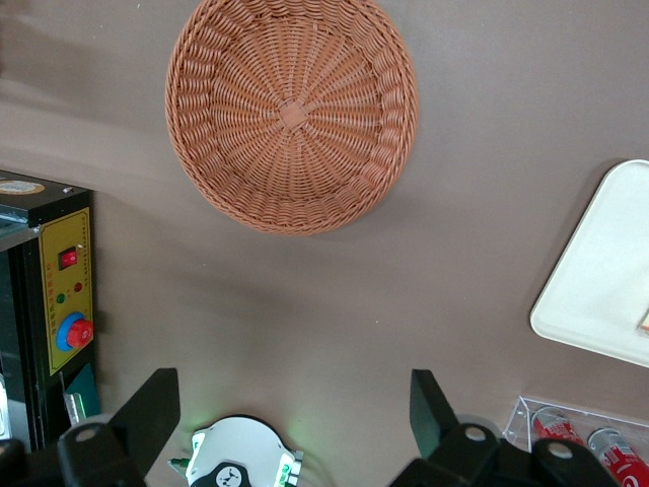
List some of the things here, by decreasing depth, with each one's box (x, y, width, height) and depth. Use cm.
clear plastic container: [503, 397, 146, 66], 64.0 cm
red soda can: [531, 406, 53, 39], 61.0 cm
red soda can: [588, 428, 61, 59], 60.9 cm
white tray: [530, 159, 119, 208], 55.4 cm
black and yellow machine: [0, 170, 98, 280], 53.7 cm
brown wicker basket: [166, 0, 252, 234], 49.4 cm

